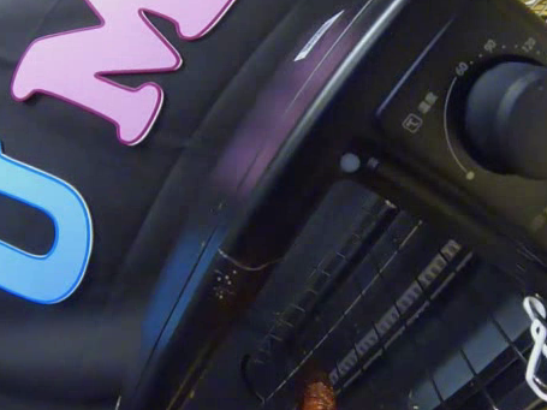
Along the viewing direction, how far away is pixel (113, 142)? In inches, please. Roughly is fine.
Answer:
roughly 24 inches
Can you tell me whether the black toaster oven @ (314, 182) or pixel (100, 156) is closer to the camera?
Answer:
the black toaster oven @ (314, 182)
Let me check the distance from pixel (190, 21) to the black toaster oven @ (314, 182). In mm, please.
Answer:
roughly 589 millimeters
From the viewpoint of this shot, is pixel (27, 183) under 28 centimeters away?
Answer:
no
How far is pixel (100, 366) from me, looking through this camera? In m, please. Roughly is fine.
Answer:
roughly 0.70 meters
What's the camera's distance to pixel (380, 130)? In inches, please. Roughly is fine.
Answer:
roughly 4 inches
